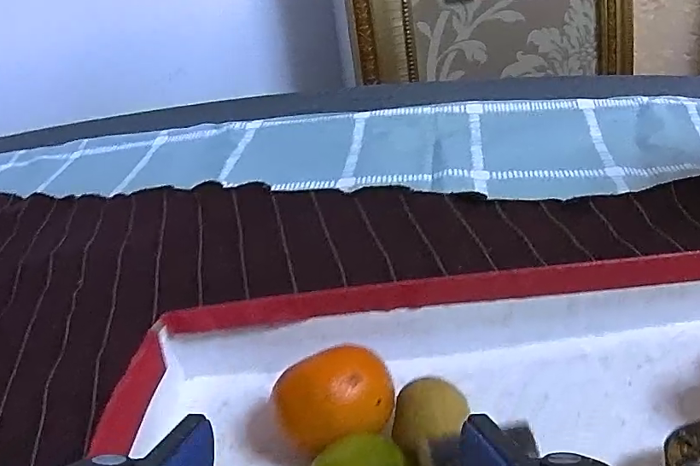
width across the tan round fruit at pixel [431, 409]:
2.4 centimetres.
